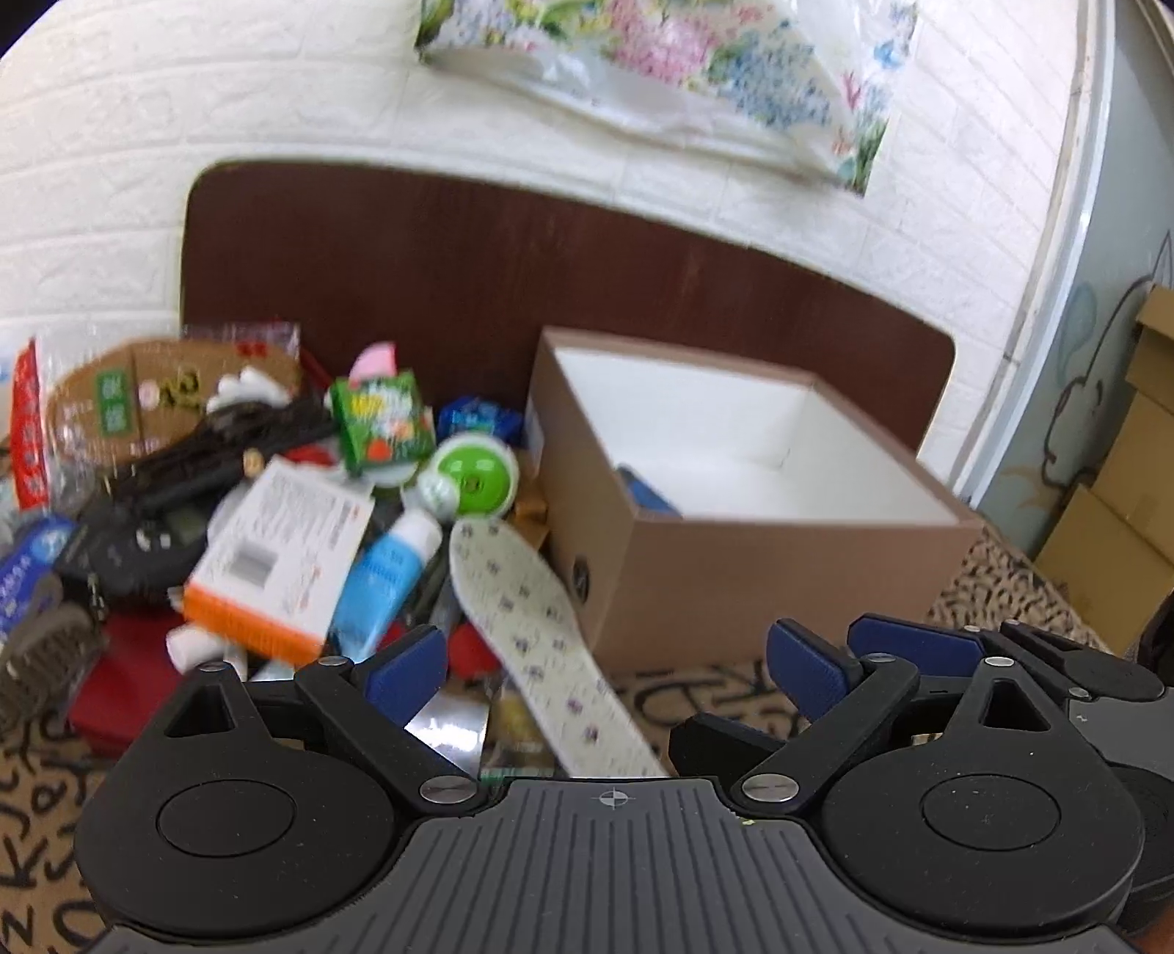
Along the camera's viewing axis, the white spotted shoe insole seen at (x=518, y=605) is 30cm out.
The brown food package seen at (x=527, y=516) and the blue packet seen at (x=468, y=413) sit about 11cm from each other.
